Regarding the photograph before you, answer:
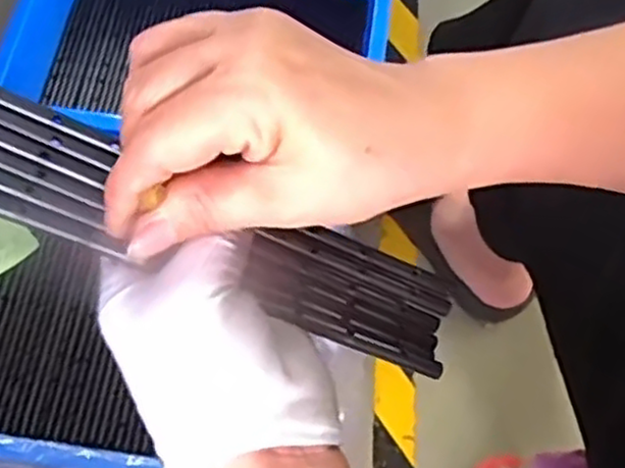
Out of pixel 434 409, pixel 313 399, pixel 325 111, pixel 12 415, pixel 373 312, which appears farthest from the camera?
pixel 434 409

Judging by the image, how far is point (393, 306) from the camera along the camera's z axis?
1.072 feet

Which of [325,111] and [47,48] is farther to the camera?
[47,48]

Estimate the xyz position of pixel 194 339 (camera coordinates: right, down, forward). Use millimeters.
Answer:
(-40, 35, 249)

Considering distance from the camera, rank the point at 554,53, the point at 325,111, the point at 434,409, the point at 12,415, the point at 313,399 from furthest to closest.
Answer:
the point at 434,409
the point at 12,415
the point at 554,53
the point at 313,399
the point at 325,111

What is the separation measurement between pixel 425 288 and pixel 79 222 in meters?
0.151

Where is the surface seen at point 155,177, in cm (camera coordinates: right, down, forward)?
(-5.3, -1.9, 24.6)

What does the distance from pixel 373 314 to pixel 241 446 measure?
0.341ft

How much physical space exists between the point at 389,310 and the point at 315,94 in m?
0.124

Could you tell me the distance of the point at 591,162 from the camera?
307 millimetres

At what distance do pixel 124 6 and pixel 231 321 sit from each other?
2.574ft

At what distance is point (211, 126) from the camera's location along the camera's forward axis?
23.4cm

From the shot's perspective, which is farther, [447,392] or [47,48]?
[47,48]

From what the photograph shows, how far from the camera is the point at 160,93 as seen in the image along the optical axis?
9.82 inches

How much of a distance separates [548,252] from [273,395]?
25.7cm

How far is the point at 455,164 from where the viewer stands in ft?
0.865

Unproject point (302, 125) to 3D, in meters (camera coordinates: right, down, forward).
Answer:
(-0.003, -0.034, 0.235)

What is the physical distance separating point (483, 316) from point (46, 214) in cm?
60.3

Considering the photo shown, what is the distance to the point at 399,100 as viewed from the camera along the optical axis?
24.9 cm

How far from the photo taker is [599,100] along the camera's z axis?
28.8 centimetres

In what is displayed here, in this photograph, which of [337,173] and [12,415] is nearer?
[337,173]

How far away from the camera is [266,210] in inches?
9.97

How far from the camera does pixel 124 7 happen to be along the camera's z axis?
931 millimetres
